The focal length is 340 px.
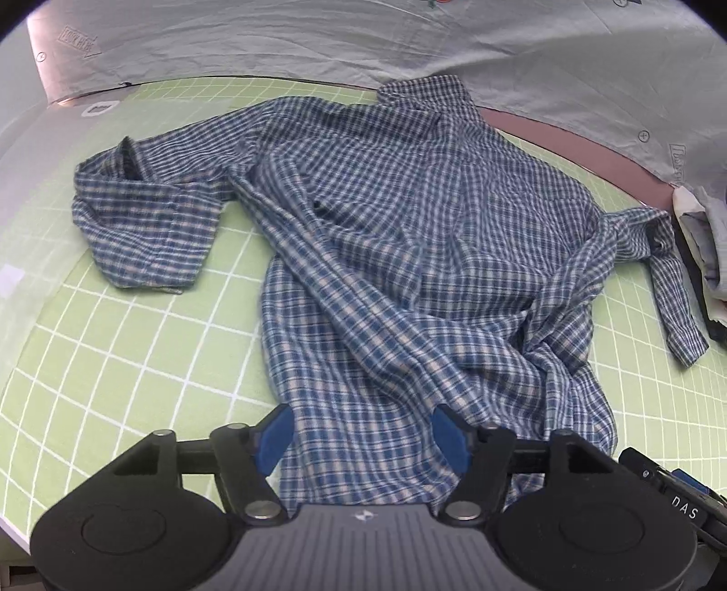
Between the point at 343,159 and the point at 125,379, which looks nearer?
the point at 125,379

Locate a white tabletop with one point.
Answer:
(27,182)

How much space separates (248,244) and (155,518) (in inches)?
10.80

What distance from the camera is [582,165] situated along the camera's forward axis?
19.42 inches

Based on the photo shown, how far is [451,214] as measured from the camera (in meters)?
0.329

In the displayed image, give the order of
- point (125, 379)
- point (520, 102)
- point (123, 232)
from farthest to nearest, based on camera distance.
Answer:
1. point (520, 102)
2. point (123, 232)
3. point (125, 379)

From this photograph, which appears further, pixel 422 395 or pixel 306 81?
pixel 306 81

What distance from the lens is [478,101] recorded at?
0.448 meters

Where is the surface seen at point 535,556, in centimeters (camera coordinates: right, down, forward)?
(2.9, 3.8, 4.3)

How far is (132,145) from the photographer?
0.768 ft

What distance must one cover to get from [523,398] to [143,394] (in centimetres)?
28.9

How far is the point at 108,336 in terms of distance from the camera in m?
0.228

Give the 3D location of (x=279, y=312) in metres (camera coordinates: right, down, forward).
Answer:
(-0.066, -0.016, 0.256)

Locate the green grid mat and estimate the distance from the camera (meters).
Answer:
(114, 364), 0.219 meters

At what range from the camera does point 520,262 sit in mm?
317

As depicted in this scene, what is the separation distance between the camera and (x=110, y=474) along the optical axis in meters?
0.062

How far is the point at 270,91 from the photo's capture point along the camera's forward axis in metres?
0.427

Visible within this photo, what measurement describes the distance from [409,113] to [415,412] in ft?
1.164

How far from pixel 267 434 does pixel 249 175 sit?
11.68 inches
